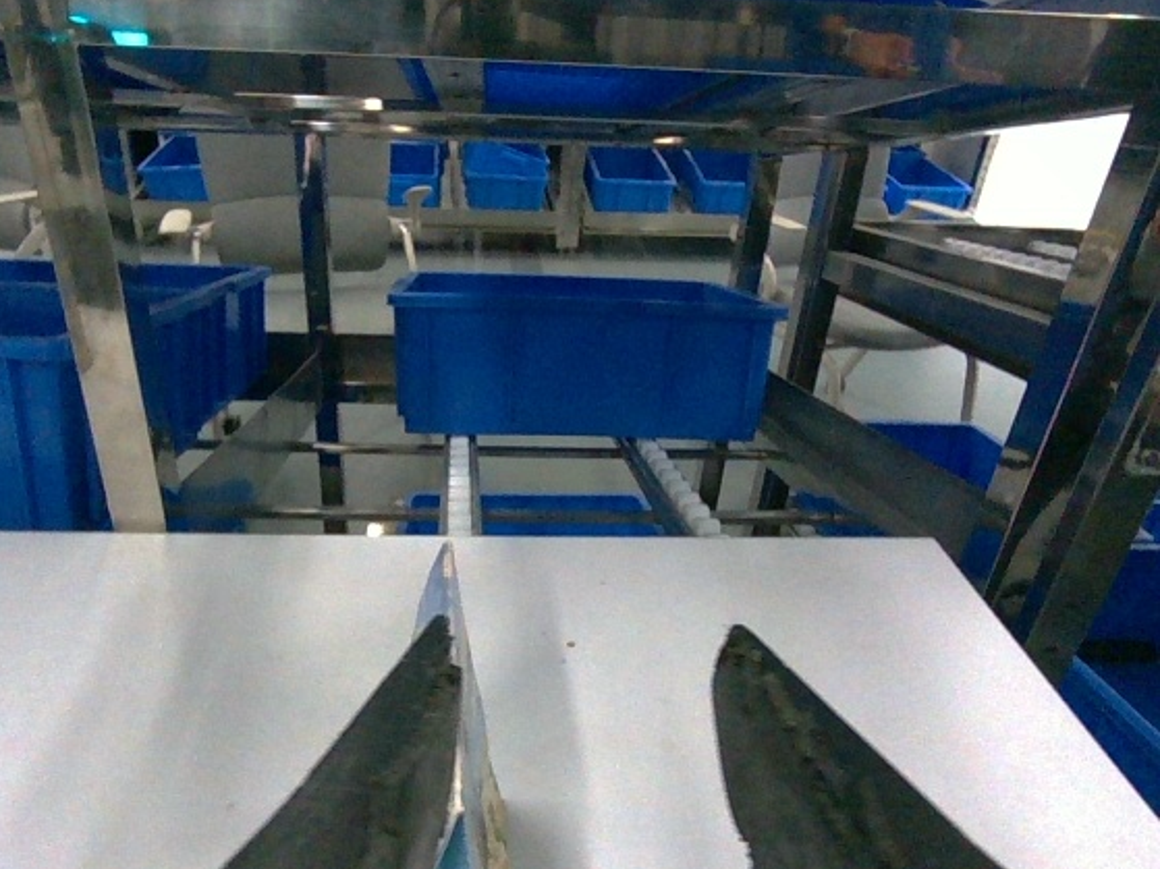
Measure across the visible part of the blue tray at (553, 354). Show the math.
True size ~ 43.0 cm
Edge pixels: (398, 352), (767, 359)
Size in pixels = sqrt((767 - 398)**2 + (359 - 352)**2) = 369 px
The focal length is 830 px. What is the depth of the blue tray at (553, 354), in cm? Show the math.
Depth = focal length * true size / size in pixels = 830 * 43.0 / 369 = 96.7 cm
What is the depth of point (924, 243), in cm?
99.2
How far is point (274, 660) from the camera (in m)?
0.473
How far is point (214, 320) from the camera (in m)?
0.966
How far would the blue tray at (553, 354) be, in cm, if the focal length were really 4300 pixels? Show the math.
Depth = focal length * true size / size in pixels = 4300 * 43.0 / 369 = 501.1 cm
